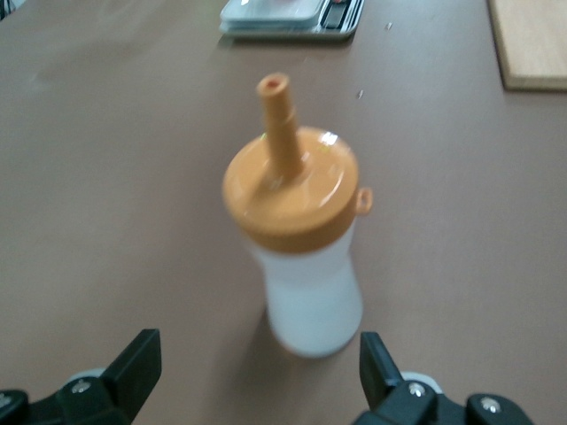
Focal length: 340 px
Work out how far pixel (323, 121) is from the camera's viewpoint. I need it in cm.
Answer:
38.6 centimetres.
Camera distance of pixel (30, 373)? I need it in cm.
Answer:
26.3 centimetres.
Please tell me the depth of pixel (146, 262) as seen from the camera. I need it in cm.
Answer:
30.8 centimetres.
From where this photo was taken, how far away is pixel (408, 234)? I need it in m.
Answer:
0.289 metres.
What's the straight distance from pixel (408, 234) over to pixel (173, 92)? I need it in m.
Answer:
0.358 metres.
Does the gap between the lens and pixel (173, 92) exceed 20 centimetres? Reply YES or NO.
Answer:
YES.
